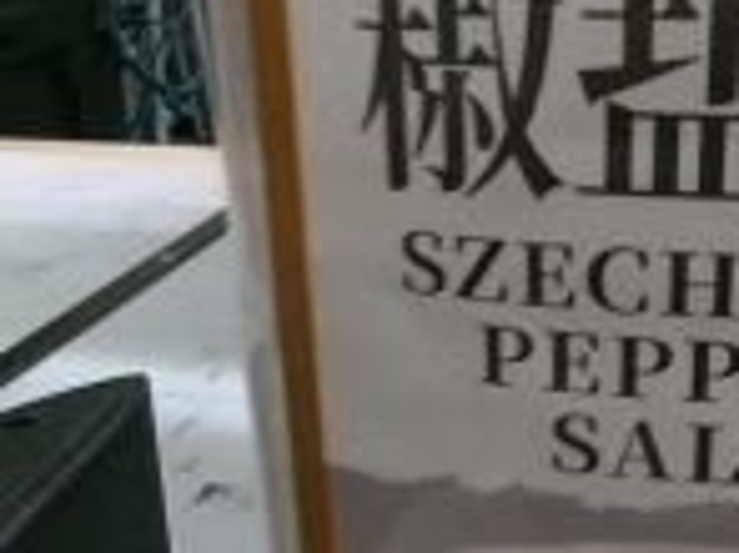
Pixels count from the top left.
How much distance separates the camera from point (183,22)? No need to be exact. 241 centimetres
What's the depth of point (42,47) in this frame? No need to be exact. 196 centimetres
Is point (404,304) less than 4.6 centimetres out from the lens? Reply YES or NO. NO
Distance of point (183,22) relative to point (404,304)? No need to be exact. 243 centimetres
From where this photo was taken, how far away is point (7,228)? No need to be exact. 42 centimetres
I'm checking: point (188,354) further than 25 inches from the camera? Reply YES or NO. NO
